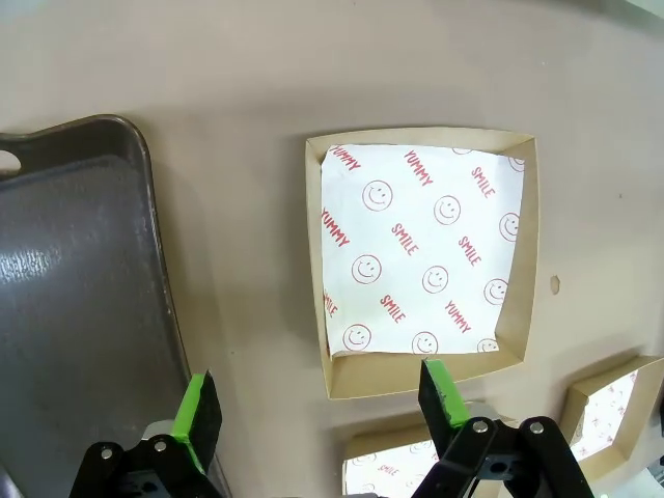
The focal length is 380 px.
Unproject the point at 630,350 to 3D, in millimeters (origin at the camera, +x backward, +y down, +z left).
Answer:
(-286, 96, -313)

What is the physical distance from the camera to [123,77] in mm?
186

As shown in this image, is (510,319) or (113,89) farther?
(510,319)

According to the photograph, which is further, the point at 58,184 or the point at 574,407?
the point at 574,407

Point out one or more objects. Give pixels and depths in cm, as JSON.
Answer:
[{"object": "brown tray", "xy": [73, 312], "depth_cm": 20.7}, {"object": "empty box", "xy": [426, 258], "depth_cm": 22.7}]

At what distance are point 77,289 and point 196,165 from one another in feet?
0.369

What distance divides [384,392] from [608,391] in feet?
0.887

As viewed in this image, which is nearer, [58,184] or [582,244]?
[58,184]

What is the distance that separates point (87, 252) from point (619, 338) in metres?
0.447

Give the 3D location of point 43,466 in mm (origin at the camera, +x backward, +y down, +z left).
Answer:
(-229, 188, 252)

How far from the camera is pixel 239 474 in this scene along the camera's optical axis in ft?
0.821

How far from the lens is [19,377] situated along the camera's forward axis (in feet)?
0.692

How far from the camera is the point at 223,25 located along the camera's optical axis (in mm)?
188

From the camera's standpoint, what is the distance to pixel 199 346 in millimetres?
226

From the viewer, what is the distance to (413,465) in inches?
9.90

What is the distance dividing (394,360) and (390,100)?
6.46 inches

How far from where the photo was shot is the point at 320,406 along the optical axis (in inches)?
9.63

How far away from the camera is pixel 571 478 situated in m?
0.064
